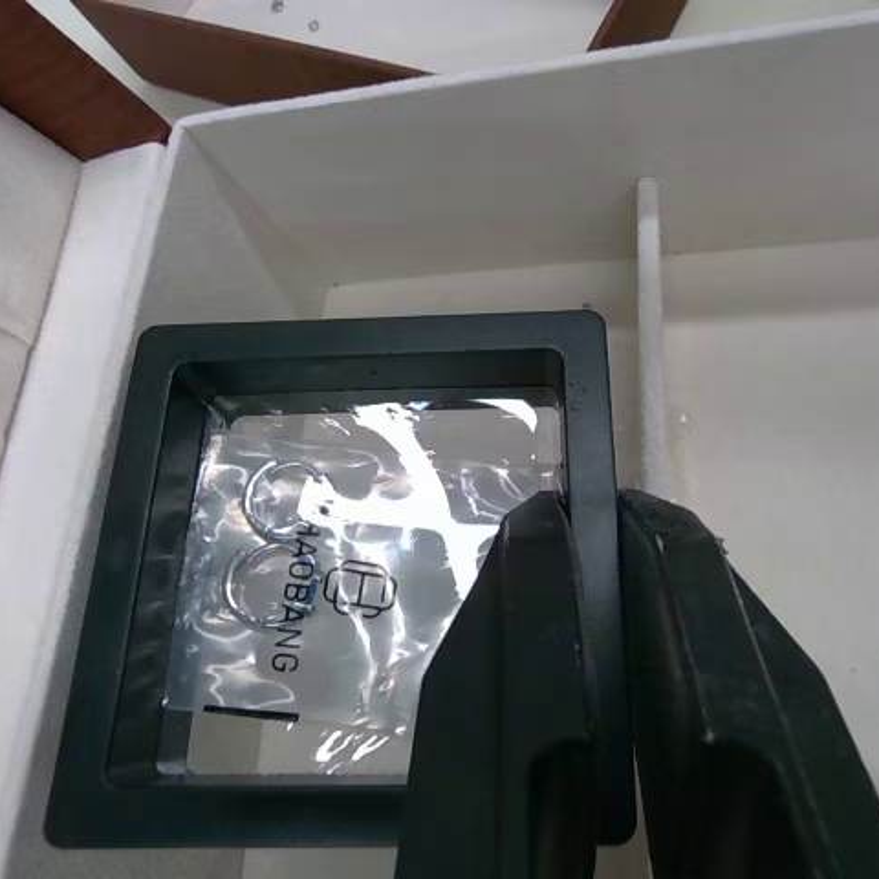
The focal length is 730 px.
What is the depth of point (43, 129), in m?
0.14
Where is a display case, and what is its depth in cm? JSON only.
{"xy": [350, 570], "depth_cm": 10.1}
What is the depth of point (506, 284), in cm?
15.8
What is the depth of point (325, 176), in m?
0.14
